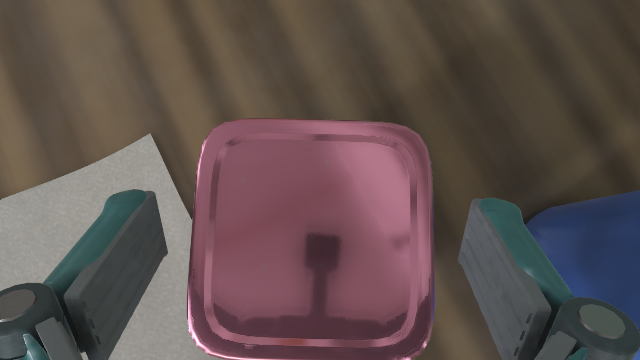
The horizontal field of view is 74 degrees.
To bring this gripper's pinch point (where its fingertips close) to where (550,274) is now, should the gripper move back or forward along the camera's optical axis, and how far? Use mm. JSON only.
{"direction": "back", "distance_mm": 35}

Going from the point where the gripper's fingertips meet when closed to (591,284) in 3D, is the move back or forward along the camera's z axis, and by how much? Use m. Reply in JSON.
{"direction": "forward", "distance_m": 0.024}

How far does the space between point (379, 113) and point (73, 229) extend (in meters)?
0.194

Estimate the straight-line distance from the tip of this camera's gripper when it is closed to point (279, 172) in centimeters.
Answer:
2.0

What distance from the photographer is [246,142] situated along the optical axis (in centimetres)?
13.8

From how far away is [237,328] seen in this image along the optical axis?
0.128 metres

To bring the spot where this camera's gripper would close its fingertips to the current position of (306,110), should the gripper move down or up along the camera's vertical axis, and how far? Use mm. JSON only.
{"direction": "up", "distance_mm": 57}

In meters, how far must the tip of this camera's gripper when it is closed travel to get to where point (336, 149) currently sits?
0.025

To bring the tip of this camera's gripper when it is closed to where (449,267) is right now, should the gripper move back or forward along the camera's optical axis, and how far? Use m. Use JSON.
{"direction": "forward", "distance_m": 0.108}

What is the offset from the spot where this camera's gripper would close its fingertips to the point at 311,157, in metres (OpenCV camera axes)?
(0.000, -0.022, 0.001)

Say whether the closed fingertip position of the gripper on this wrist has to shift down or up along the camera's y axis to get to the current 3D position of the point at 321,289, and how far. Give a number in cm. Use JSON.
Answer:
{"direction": "down", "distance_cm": 1.9}

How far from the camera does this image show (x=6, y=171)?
254 millimetres

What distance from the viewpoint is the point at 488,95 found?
0.261 metres

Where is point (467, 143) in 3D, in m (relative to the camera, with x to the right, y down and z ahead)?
(0.089, -0.022, 0.256)

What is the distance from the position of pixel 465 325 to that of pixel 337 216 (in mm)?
148

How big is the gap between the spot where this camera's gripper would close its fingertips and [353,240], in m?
0.014

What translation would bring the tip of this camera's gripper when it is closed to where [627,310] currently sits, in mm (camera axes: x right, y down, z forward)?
(105, 29, 6)

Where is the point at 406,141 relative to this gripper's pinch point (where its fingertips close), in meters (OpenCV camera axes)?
(0.030, -0.027, 0.001)

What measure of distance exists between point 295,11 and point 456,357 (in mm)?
229

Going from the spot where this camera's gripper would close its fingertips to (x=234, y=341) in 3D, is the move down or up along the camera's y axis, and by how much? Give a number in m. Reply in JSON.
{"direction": "down", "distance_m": 0.034}
